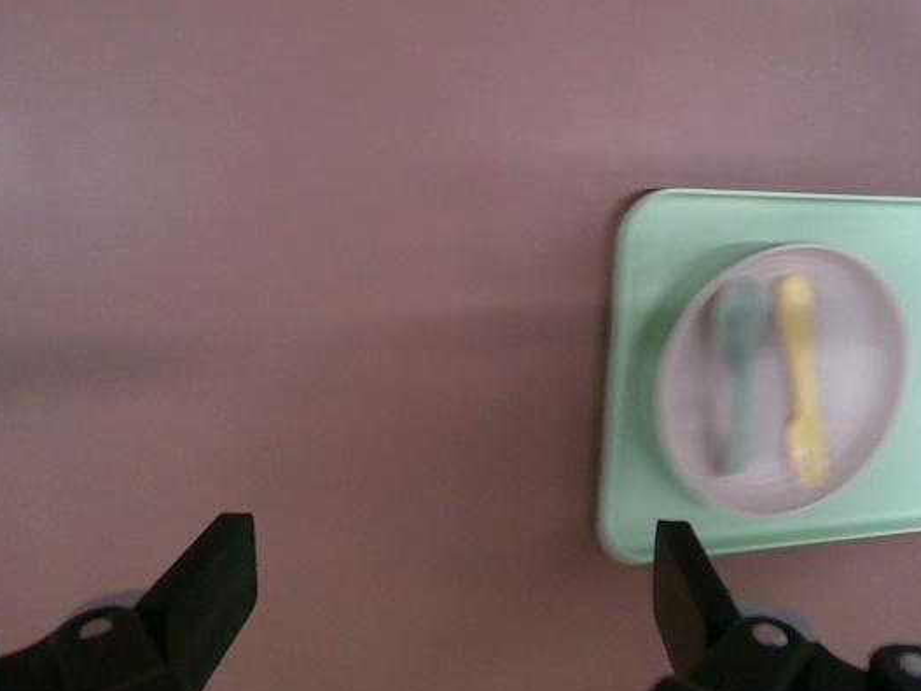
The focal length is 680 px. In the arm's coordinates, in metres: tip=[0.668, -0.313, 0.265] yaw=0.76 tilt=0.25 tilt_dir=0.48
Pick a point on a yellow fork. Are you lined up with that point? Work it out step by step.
Yellow fork: pixel (804, 438)
Spot straight below the gripper: (380, 337)
Gap right in the image ≈ 0.299 m
Gap up in the image ≈ -0.091 m
Image right, in the arm's axes = (cos(yaw), sin(yaw)) = (cos(0.76), sin(0.76)) = (0.725, 0.689)
Image up, in the arm's axes = (-sin(yaw), cos(yaw)) = (-0.689, 0.725)
Move = gap right × image right + gap up × image up = 0.299 × (0.725, 0.689) + (-0.091) × (-0.689, 0.725) = (0.279, 0.140) m
Target = tip + move = (0.668, -0.313) + (0.279, 0.140) = (0.947, -0.173) m
Distance to move = √(0.279² + 0.140²) = 0.312 m
Lined up (within 0.02 m)? 0.312 ≥ 0.02, so no
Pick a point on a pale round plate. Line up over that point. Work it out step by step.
Pale round plate: pixel (860, 328)
Spot straight below the gripper: (380, 337)
Gap right in the image ≈ 0.343 m
Gap up in the image ≈ -0.013 m
Image right, in the arm's axes = (cos(yaw), sin(yaw)) = (cos(0.76), sin(0.76)) = (0.725, 0.689)
Image up, in the arm's axes = (-sin(yaw), cos(yaw)) = (-0.689, 0.725)
Move = gap right × image right + gap up × image up = 0.343 × (0.725, 0.689) + (-0.013) × (-0.689, 0.725) = (0.258, 0.227) m
Target = tip + move = (0.668, -0.313) + (0.258, 0.227) = (0.926, -0.086) m
Distance to move = √(0.258² + 0.227²) = 0.344 m
Already lined up (within 0.02 m)? 0.344 ≥ 0.02, so no
